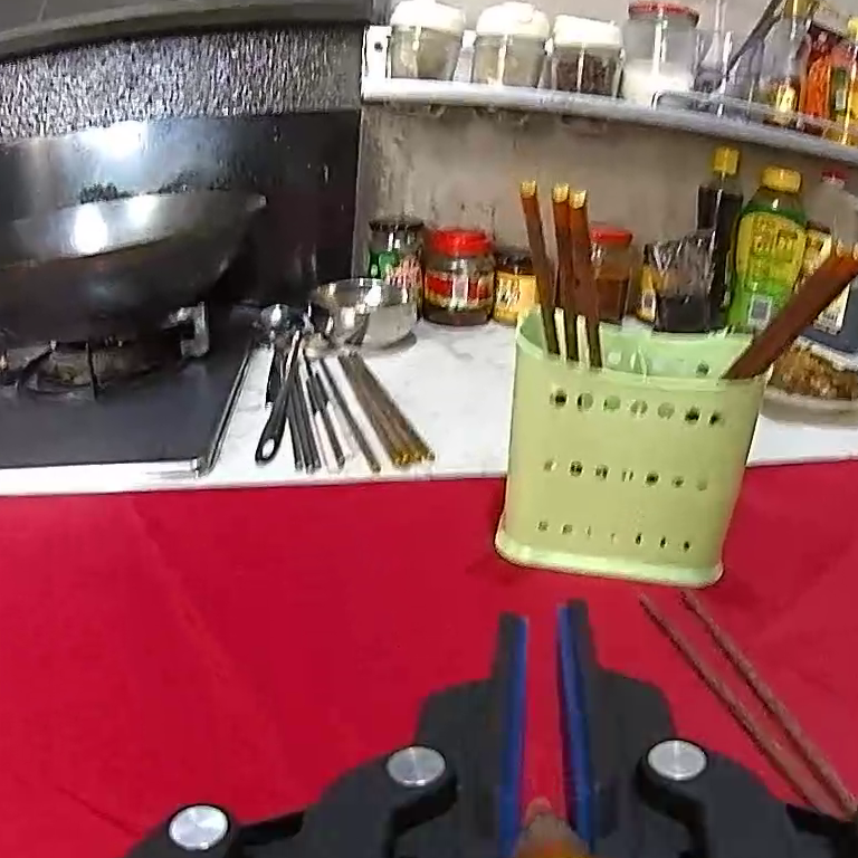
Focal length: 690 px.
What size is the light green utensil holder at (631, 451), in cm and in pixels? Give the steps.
True size ≈ 15.6 cm
Edges: (616, 577), (644, 328)
Size in the image = √((644 - 616)² + (577 - 328)²) = 251 px
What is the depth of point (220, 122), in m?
0.691
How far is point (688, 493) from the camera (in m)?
0.385
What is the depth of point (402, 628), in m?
0.350
